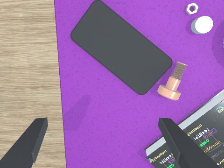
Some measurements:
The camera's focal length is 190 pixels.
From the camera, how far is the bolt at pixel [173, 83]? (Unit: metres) That's 0.272 m.
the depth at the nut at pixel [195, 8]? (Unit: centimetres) The depth is 26.8 cm.
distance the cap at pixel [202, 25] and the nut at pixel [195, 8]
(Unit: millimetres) About 26 mm apart.
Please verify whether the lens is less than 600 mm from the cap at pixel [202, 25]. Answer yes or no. yes
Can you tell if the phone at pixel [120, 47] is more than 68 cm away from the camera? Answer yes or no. no
